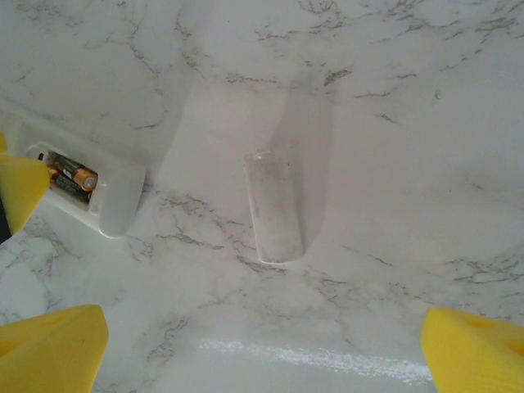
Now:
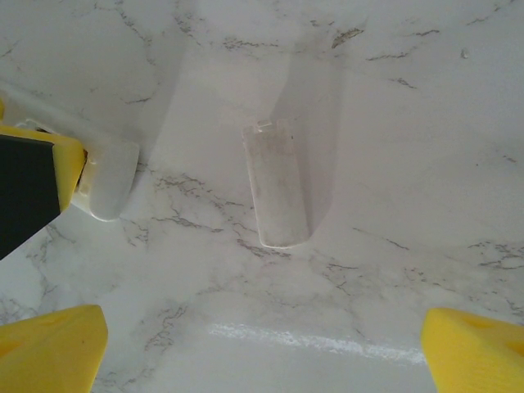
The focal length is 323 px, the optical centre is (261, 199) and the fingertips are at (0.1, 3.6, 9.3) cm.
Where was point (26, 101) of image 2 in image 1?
[38, 125]
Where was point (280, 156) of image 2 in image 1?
[277, 180]
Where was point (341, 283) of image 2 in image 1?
[332, 296]
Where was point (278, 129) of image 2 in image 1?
[276, 157]
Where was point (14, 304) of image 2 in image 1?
[16, 318]
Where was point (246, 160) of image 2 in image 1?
[246, 184]
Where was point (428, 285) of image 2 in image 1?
[410, 298]
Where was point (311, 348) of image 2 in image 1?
[305, 357]
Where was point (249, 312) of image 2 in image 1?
[247, 323]
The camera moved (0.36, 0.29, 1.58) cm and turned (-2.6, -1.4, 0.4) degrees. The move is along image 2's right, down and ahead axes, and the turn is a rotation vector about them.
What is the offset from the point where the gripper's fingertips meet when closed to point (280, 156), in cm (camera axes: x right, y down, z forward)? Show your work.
Match in image 1: (277, 180)
Lens distortion: small
Corrected for the turn = (277, 180) rotated by (2.6, 1.4, -0.4) degrees = (285, 165)
Disparity in y = 165 − 156 = 9 px, too small to triangulate
Depth ≈ 15.1 cm
Right of the camera = (x − centre x) × depth ÷ focal length = (280 − 261) × 15.1 ÷ 323 = 0.9 cm
Down from the camera = (y − centre y) × depth ÷ focal length = (156 − 199) × 15.1 ÷ 323 = -2.0 cm
Offset = (right, down, depth) − fingertips = (0.9, -2.0, 15.1) − (0.1, 3.6, 9.3) = (0.8, -5.6, 5.8) cm
Between the fingers? no
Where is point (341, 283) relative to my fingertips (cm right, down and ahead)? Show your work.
Match in image 1: (332, 296)
Lens distortion: small
Corrected for the turn = (332, 296) rotated by (2.6, 1.4, -0.4) degrees = (340, 280)
Disparity in y = 280 − 283 = -3 px, too small to triangulate
Depth ≈ 15.2 cm
Right of the camera = (x − centre x) × depth ÷ focal length = (341 − 261) × 15.2 ÷ 323 = 3.8 cm
Down from the camera = (y − centre y) × depth ÷ focal length = (283 − 199) × 15.2 ÷ 323 = 4.0 cm
Offset = (right, down, depth) − fingertips = (3.8, 4.0, 15.2) − (0.1, 3.6, 9.3) = (3.7, 0.4, 5.9) cm
Between the fingers? no
